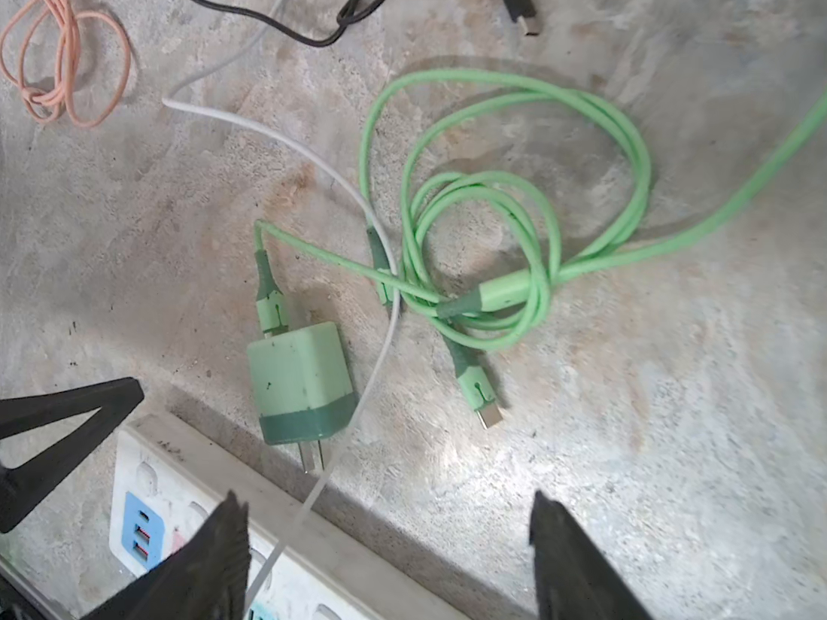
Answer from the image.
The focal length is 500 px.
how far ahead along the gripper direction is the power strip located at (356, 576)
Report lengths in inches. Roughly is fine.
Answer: 3 in
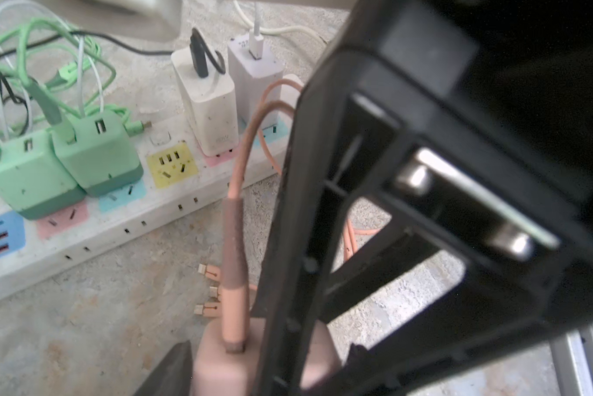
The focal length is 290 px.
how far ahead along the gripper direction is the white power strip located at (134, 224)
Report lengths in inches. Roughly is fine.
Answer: 5 in
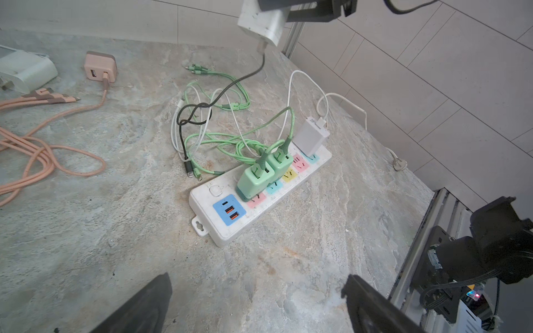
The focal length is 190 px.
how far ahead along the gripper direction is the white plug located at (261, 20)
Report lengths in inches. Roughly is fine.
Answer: 9 in
